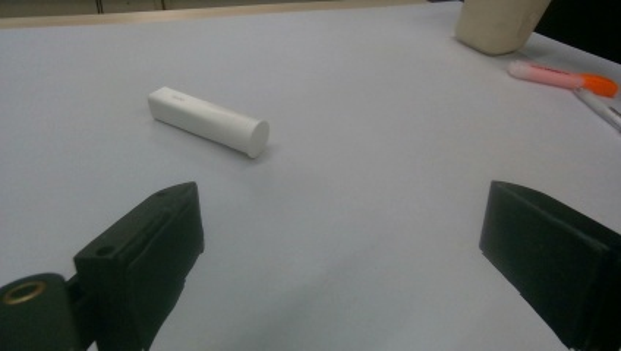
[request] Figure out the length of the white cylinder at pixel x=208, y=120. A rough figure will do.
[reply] 9cm
